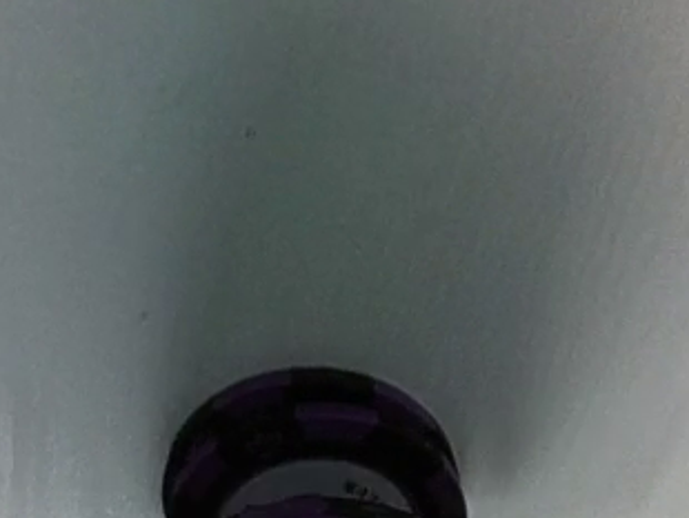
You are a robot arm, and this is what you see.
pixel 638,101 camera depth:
0.085 m
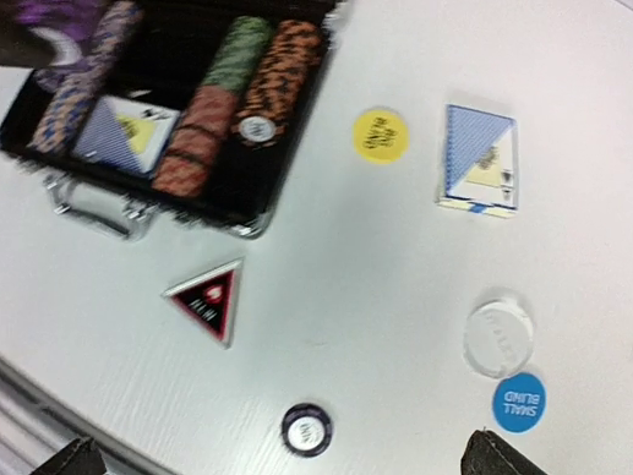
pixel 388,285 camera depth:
0.329 m
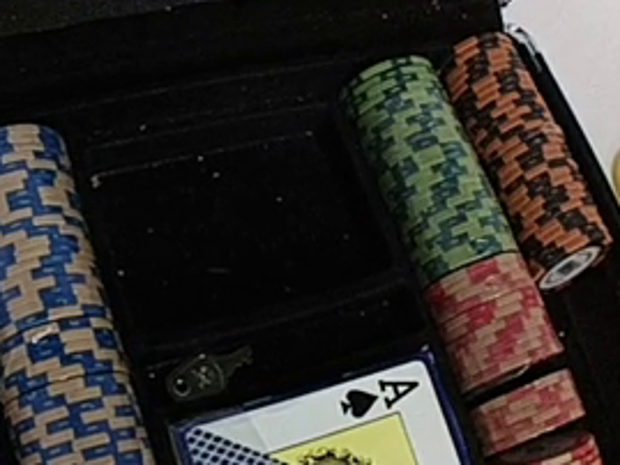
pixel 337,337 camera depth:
0.269 m
